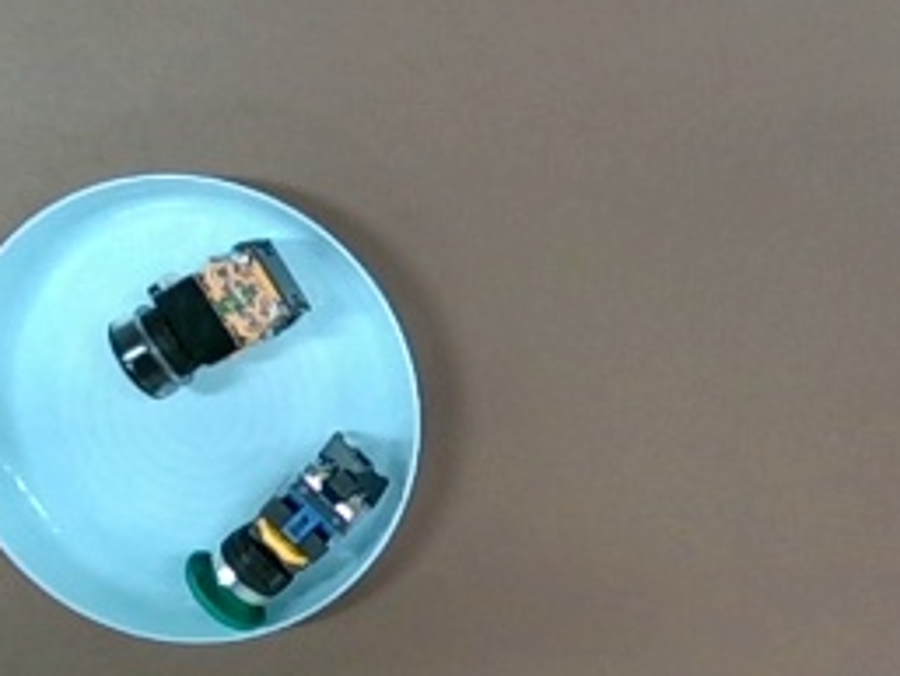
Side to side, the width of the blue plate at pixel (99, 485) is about 19 cm.
